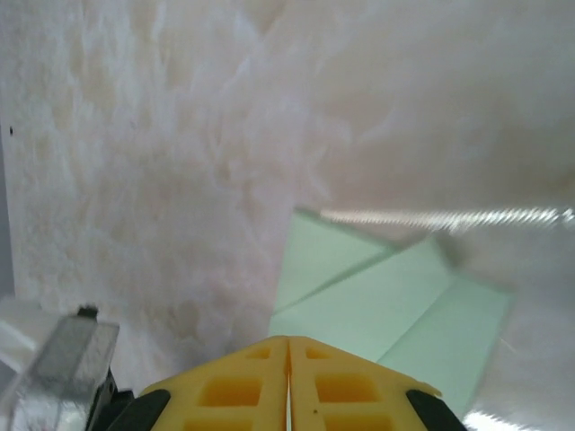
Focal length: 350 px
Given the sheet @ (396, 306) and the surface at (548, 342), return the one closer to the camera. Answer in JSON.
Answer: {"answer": "surface at (548, 342)"}
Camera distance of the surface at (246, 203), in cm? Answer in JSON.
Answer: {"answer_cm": 18.9}
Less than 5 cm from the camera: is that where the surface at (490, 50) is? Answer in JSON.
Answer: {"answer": false}
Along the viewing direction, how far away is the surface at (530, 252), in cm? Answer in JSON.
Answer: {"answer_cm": 10.8}
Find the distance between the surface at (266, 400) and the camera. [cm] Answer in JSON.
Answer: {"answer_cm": 6.1}
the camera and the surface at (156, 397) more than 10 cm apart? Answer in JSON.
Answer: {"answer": false}
